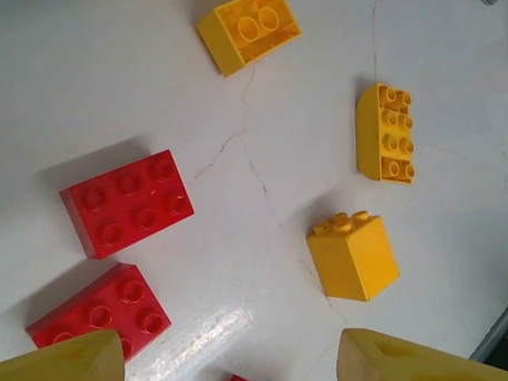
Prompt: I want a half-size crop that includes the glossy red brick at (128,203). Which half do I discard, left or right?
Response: right

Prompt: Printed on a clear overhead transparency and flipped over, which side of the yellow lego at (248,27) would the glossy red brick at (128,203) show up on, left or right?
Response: right

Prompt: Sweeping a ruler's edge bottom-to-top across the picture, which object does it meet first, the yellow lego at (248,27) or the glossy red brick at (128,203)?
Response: the glossy red brick

